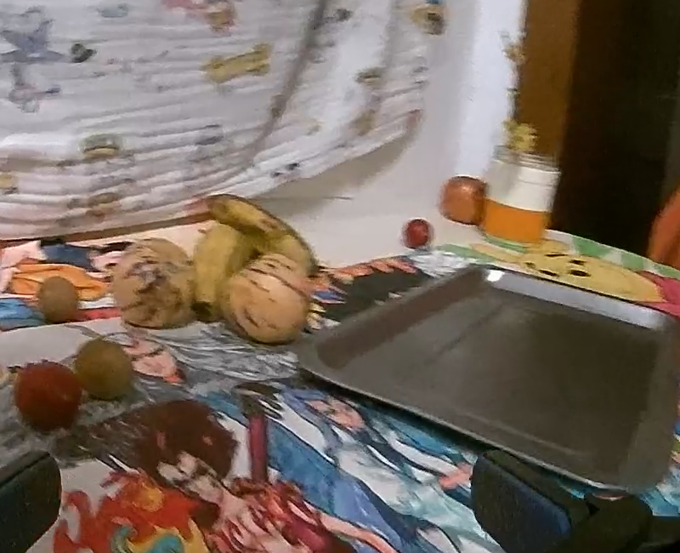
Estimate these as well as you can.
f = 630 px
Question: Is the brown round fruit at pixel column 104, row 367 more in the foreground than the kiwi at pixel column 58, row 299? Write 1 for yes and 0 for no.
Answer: 1

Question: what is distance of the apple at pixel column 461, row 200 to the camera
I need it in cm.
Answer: Estimated at 80.8 cm.

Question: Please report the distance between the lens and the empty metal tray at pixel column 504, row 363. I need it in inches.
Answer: It's roughly 15.6 in from the lens.

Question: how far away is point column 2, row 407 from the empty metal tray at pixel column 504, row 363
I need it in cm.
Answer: Around 29.5 cm.

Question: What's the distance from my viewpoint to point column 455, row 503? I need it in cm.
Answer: Roughly 25.5 cm from the viewpoint.

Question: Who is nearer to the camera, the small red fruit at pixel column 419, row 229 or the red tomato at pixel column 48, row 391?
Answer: Should be the red tomato.

